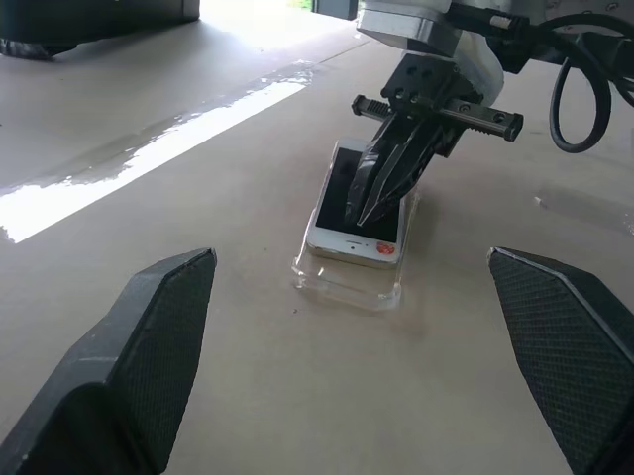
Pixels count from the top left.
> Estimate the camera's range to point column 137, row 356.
61 mm.
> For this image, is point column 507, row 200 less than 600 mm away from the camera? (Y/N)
Y.
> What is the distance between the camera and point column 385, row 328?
193 mm.
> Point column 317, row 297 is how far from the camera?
204 mm.
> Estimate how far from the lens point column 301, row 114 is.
367 mm.
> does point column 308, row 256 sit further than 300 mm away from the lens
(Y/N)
N.
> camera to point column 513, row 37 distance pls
187 mm.
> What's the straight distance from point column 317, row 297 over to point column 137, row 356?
147 mm.
